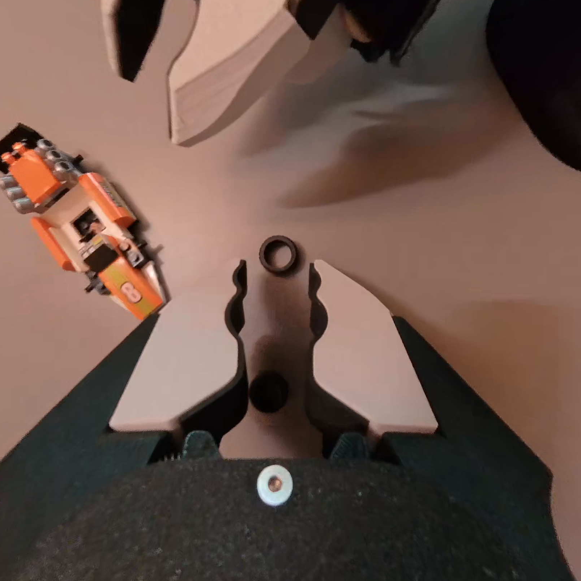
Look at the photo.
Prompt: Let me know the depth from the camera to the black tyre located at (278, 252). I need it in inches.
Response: ~6.4 in.

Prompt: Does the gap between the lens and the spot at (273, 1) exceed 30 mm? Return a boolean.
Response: True

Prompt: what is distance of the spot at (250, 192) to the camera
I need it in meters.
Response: ~0.164 m.

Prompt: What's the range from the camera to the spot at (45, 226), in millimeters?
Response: ~154 mm.

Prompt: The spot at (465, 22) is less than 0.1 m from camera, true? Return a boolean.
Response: False

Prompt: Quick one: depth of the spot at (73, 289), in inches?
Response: ~6.6 in.

